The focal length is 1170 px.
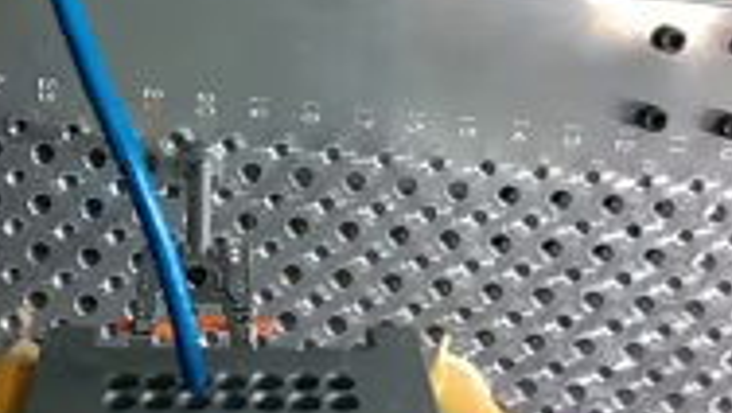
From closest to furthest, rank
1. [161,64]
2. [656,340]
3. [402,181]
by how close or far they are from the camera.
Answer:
[161,64] → [402,181] → [656,340]

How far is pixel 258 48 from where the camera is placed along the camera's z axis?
0.43 m

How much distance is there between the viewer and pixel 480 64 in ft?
1.47

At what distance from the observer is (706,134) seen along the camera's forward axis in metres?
0.47

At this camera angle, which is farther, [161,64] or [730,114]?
[730,114]

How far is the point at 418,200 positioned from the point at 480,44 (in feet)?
0.21

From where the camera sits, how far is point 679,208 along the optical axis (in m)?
0.47

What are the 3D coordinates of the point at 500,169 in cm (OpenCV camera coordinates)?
(5.1, -1.4, 46.0)

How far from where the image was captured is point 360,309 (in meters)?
0.47

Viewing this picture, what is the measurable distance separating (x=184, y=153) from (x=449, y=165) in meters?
0.10

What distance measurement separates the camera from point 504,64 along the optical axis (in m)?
0.45

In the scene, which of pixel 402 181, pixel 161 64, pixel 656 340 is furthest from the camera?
pixel 656 340

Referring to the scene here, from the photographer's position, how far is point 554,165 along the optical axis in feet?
1.52

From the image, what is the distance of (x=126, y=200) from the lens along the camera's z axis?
0.44m

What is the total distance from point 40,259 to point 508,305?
0.611ft

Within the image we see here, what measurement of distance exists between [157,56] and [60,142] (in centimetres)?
5.0

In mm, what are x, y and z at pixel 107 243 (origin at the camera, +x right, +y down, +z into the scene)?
(-100, 14, 447)

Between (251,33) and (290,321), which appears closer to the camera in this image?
(251,33)

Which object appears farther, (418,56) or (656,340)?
(656,340)

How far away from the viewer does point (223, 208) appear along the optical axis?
1.475 feet

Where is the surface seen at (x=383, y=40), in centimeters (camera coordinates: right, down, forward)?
(0.6, -6.1, 43.9)

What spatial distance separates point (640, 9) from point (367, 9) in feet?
0.33

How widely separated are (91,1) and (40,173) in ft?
0.22
